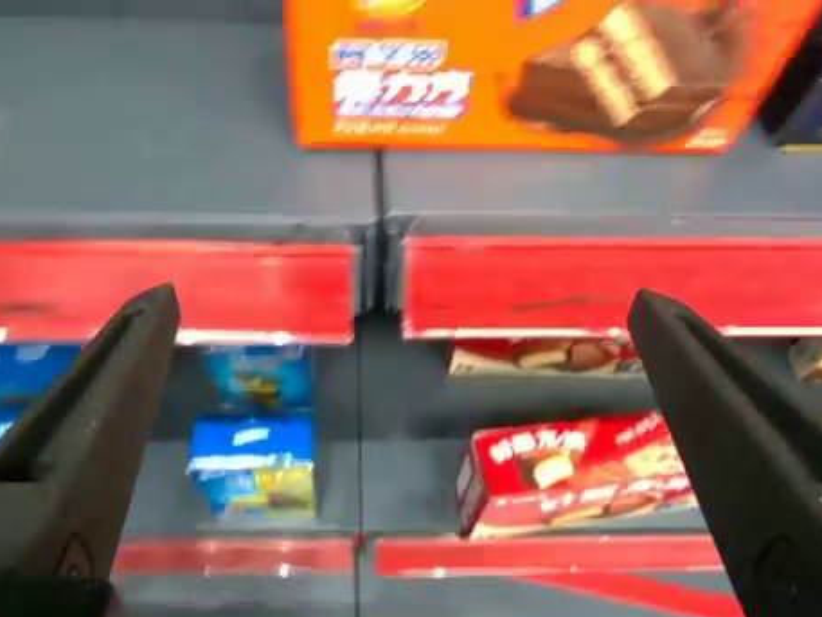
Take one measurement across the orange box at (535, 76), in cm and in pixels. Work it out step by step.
Actual span ≈ 17.6 cm
Opposite edges: (290, 76), (776, 76)
Span in pixels = 776 - 290 = 486 px
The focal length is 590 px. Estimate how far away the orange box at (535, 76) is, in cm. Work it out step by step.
Depth = focal length · actual span / span in pixels = 590 · 17.6 / 486 = 21.4 cm
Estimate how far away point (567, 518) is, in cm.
51.5
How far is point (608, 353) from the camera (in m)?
0.588
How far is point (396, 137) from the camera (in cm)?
23.4
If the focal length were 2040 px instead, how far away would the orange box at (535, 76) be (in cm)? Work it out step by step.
Depth = focal length · actual span / span in pixels = 2040 · 17.6 / 486 = 73.9 cm
